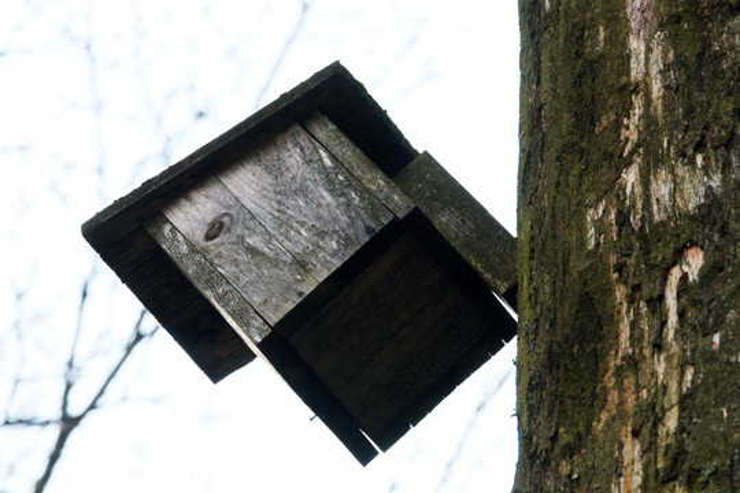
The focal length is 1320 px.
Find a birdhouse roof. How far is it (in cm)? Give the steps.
Pixel: (178, 177)
Edge pixels: (140, 297), (359, 84)
Size in the image = √((359 - 140)² + (297 - 84)²) = 305 px
Actual size ≈ 23.6 cm
Distance from the camera = focal length · actual size / size in the image = 1320 · 23.6 / 305 = 102.1 cm
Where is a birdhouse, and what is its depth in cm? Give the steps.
Pixel: (321, 260)
Edge pixels: (136, 191), (514, 334)
Size in the image = √((514 - 136)² + (334 - 191)²) = 404 px
Actual size ≈ 30.1 cm
Distance from the camera = focal length · actual size / size in the image = 1320 · 30.1 / 404 = 98.3 cm
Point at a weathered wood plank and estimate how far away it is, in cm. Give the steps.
Pixel: (306, 200)
Edge pixels: (247, 154), (362, 244)
Size in the image = √((362 - 247)² + (244 - 154)²) = 146 px
Actual size ≈ 10.7 cm
Distance from the camera = focal length · actual size / size in the image = 1320 · 10.7 / 146 = 96.7 cm
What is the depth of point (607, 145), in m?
0.70
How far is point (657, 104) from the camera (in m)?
0.68
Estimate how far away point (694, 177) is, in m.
0.65
